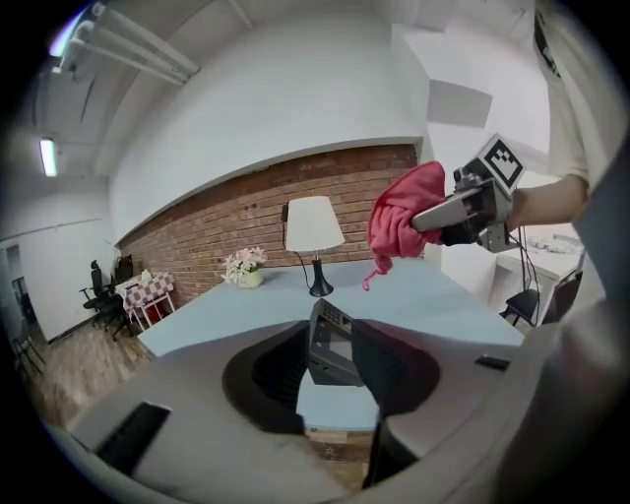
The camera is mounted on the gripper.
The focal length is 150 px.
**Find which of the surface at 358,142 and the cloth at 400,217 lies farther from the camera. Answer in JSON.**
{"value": "surface at 358,142"}

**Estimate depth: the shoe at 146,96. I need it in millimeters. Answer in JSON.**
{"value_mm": null}

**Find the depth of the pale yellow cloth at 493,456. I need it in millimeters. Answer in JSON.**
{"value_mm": null}

